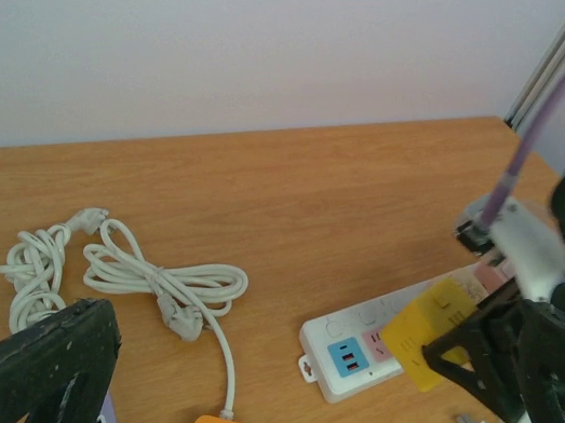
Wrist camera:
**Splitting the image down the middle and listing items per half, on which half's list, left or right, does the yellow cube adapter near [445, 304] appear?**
Right

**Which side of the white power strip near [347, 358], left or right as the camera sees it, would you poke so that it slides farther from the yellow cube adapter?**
Right

